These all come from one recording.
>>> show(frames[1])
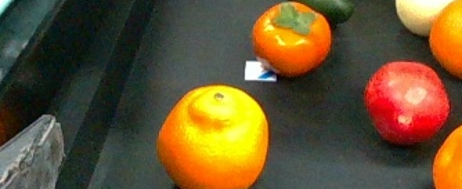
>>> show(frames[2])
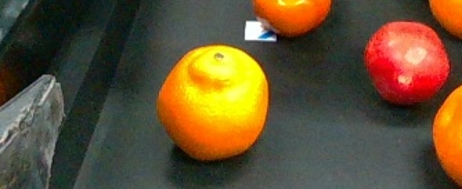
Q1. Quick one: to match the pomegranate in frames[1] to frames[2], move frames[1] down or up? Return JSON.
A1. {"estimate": "up"}

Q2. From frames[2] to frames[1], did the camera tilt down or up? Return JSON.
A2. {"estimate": "up"}

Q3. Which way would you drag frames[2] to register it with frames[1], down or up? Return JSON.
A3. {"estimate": "down"}

